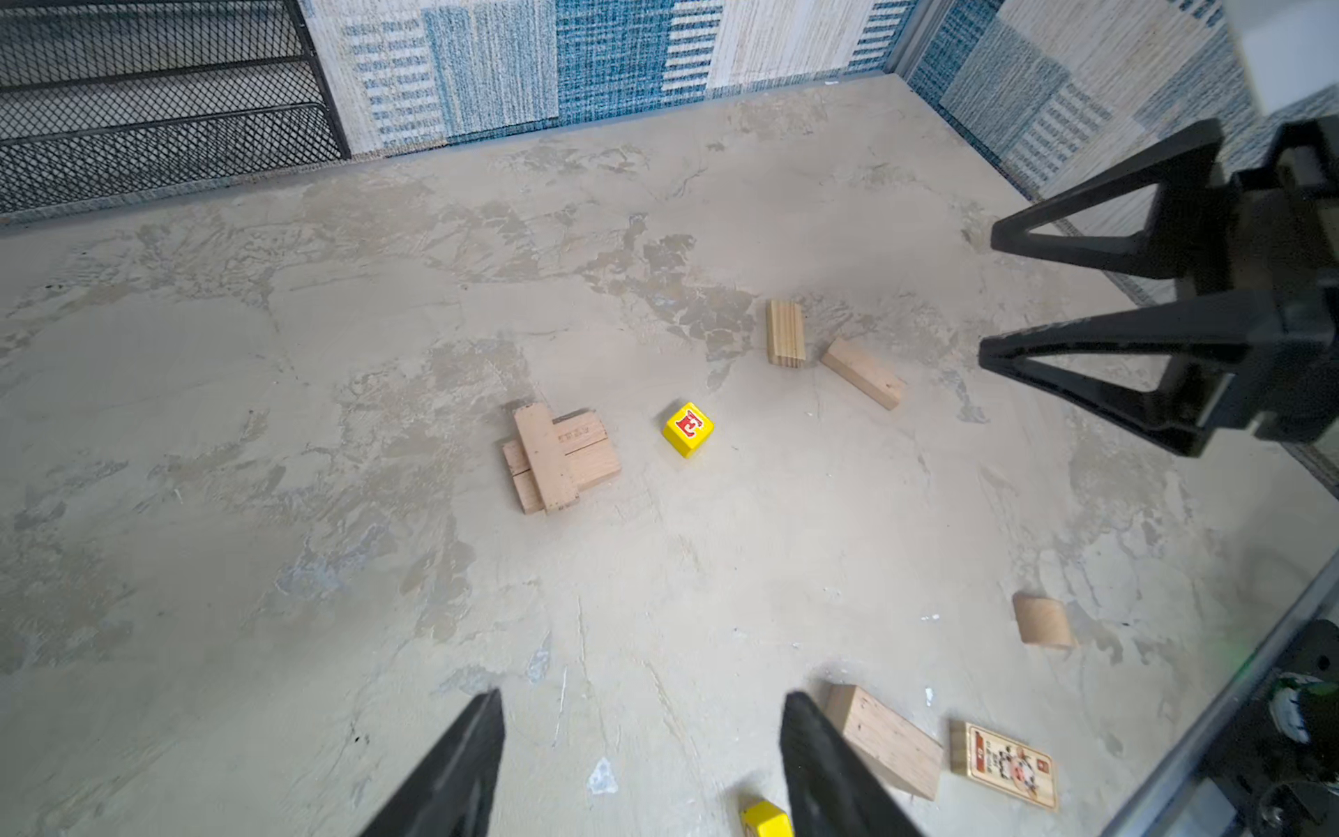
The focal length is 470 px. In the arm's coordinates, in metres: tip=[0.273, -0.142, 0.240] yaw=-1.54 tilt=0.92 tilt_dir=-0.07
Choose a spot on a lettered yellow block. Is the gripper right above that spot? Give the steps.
Lettered yellow block: pixel (690, 425)
Where the gripper would land: (594, 654)
Offset right in the image ≈ 0.070 m
Offset up in the image ≈ 0.149 m
Image right, in the arm's axes = (cos(yaw), sin(yaw)) = (cos(-1.54), sin(-1.54)) = (0.031, -1.000)
Image up, in the arm's axes = (-sin(yaw), cos(yaw)) = (1.000, 0.031)
Move = offset right * image right + offset up * image up = 0.070 * (0.031, -1.000) + 0.149 * (1.000, 0.031) = (0.151, -0.065) m
New position = tip + move = (0.273, -0.142) + (0.151, -0.065) = (0.424, -0.207) m
Length of the move = sqrt(0.151^2 + (-0.065)^2) = 0.164 m
Lined up (within 0.02 m)? 0.164 >= 0.02, so no
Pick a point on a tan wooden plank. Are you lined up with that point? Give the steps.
Tan wooden plank: pixel (537, 431)
Where the gripper would land: (594, 654)
Offset right in the image ≈ -0.046 m
Offset up in the image ≈ 0.134 m
Image right, in the arm's axes = (cos(yaw), sin(yaw)) = (cos(-1.54), sin(-1.54)) = (0.031, -1.000)
Image up, in the arm's axes = (-sin(yaw), cos(yaw)) = (1.000, 0.031)
Move = offset right * image right + offset up * image up = -0.046 * (0.031, -1.000) + 0.134 * (1.000, 0.031) = (0.133, 0.050) m
New position = tip + move = (0.273, -0.142) + (0.133, 0.050) = (0.406, -0.092) m
Length of the move = sqrt(0.133^2 + 0.050^2) = 0.142 m
Lined up (within 0.02 m)? 0.142 >= 0.02, so no
